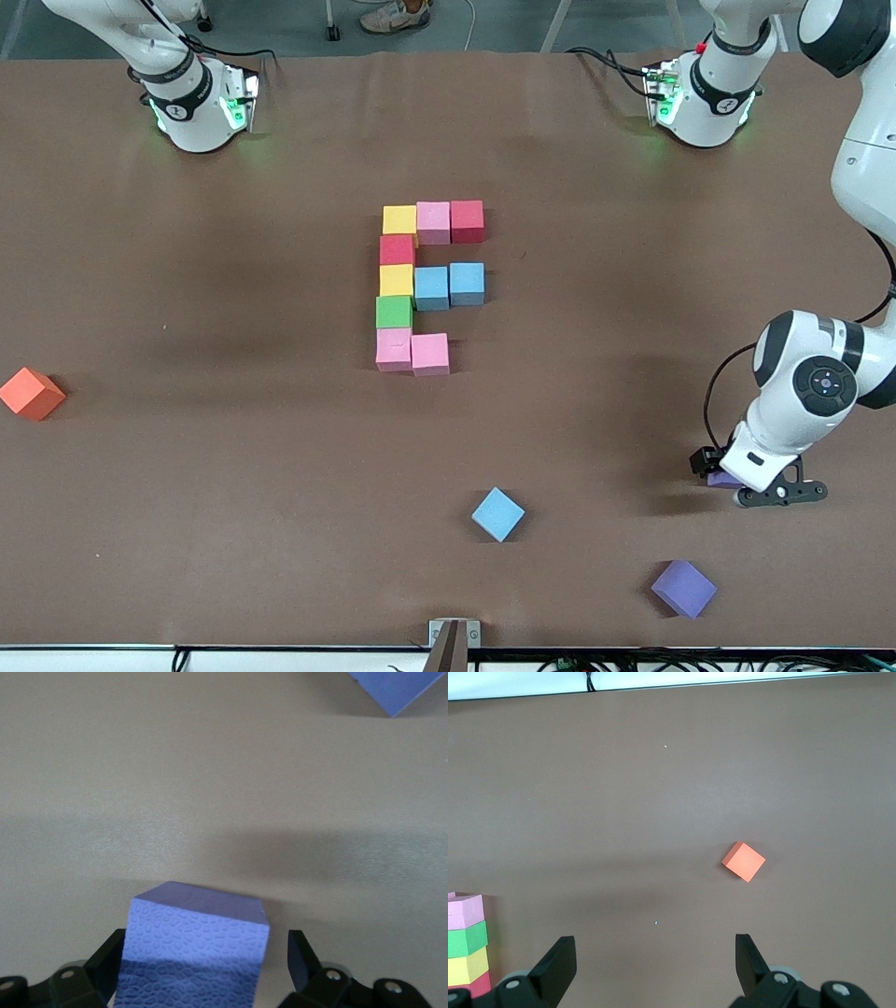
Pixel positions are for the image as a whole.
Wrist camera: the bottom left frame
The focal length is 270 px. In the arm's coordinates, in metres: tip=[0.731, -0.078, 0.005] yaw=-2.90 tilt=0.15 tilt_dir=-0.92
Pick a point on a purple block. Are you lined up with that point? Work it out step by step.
Purple block: pixel (193, 955)
Going straight down, the gripper lands at: (209, 945)
Error right in the image ≈ 0.000 m
Error up in the image ≈ 0.012 m (measured parallel to the ground, though from here the point appears below the landing spot)
Image right, in the arm's axes = (cos(yaw), sin(yaw)) = (cos(-2.90), sin(-2.90)) = (-0.971, -0.239)
Image up, in the arm's axes = (-sin(yaw), cos(yaw)) = (0.239, -0.971)
Move = error right × image right + error up × image up = 0.000 × (-0.971, -0.239) + 0.012 × (0.239, -0.971) = (0.003, -0.012) m
Goal = tip + move = (0.731, -0.078) + (0.003, -0.012) = (0.734, -0.090) m
Length of the move = √(0.003² + (-0.012)²) = 0.012 m
Lined up (within 0.02 m)? 0.012 < 0.02, so yes
